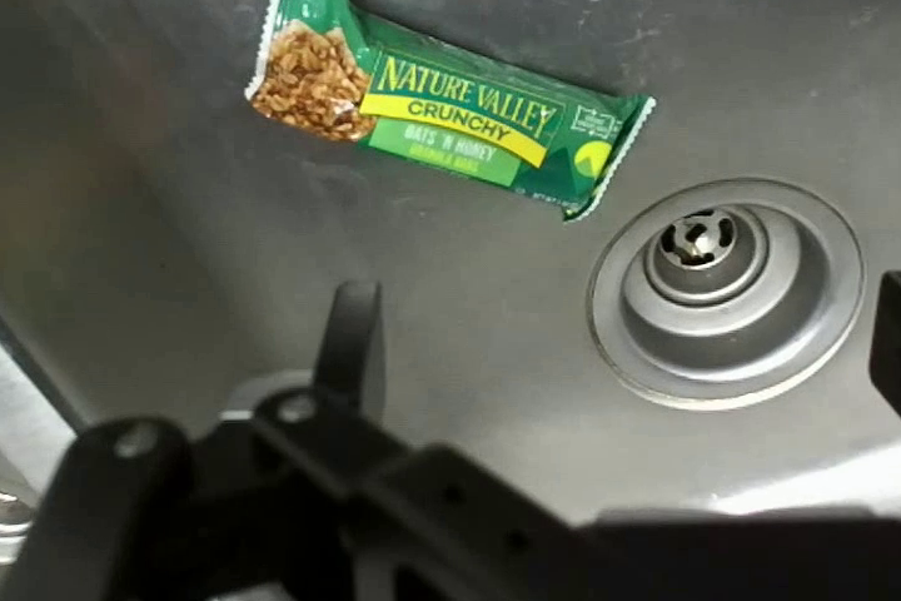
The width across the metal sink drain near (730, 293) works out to 11 cm.
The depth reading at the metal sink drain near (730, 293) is 41 cm.
